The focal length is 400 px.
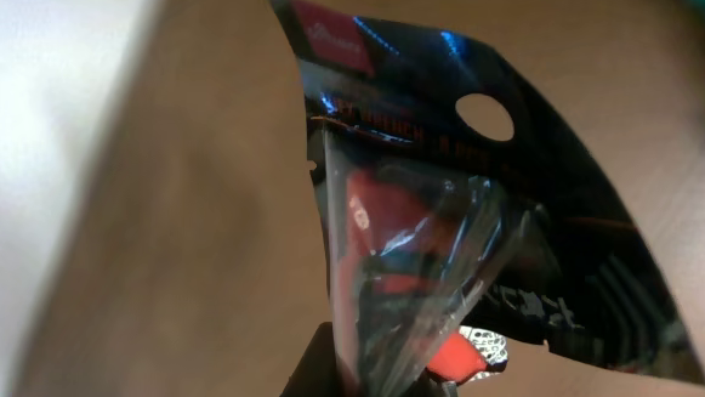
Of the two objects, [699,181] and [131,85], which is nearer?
[699,181]

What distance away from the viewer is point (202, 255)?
1.055 feet

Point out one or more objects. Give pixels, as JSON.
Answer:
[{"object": "foil packet", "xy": [483, 215]}]

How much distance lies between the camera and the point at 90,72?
311 millimetres

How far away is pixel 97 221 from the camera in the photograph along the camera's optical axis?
35.4cm

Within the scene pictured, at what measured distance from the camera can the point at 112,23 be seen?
1.003ft

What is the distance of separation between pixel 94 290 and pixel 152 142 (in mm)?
146

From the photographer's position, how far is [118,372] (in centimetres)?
34.5

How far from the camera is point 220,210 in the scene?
31.7cm

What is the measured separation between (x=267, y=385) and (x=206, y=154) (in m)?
0.188

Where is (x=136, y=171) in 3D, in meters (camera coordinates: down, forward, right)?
(-0.023, 0.342, -0.187)

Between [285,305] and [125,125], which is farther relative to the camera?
[125,125]

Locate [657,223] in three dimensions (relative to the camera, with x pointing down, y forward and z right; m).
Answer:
(0.015, 0.230, 0.182)

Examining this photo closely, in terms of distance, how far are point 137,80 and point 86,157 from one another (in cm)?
8.0

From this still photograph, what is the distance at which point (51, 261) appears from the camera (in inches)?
14.27

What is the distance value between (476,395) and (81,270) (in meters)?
0.350

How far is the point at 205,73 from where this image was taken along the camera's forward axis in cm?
32.2

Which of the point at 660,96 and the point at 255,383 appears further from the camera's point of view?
the point at 255,383
